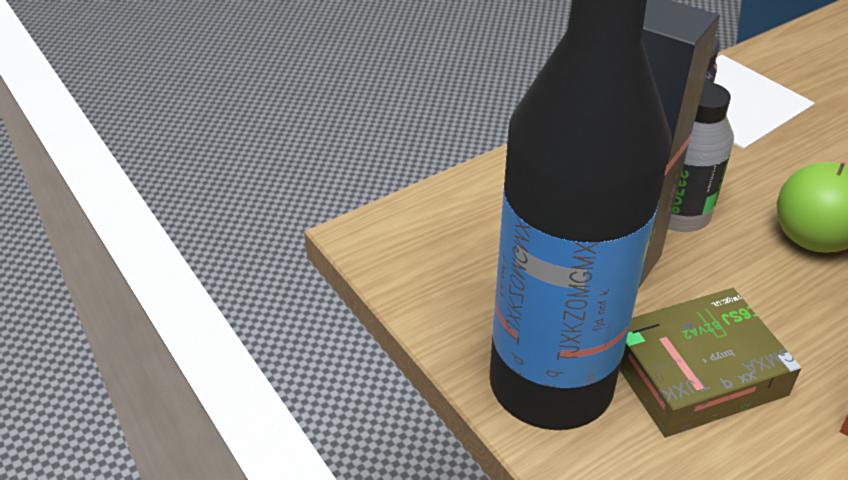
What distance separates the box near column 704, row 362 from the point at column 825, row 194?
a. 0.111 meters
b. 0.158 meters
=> b
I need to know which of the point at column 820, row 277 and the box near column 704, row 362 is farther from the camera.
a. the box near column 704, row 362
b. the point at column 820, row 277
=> b
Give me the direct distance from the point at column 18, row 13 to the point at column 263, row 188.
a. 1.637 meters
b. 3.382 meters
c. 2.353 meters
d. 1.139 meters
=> d
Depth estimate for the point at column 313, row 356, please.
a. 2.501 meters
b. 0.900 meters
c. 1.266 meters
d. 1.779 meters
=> d
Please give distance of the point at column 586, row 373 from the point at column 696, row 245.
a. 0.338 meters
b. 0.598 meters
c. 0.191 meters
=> c
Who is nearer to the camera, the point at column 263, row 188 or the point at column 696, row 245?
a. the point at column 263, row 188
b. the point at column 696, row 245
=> b
